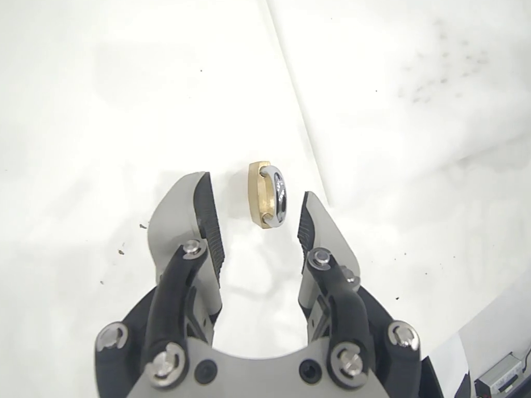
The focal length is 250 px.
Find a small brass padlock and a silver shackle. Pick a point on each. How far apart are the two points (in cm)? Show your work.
Small brass padlock: pixel (258, 198), depth ≈ 16.1 cm
Silver shackle: pixel (281, 198), depth ≈ 13.6 cm
Offset across the image ≈ 1.3 cm
Depth offset = 16.1 − 13.6 = 2.5 cm
Straight-line distance = √(offset across the image² + depth offset²) = √(1.3² + 2.5²) = 2.8 cm
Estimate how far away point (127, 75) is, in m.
0.163
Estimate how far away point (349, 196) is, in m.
0.211
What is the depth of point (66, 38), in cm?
15.2
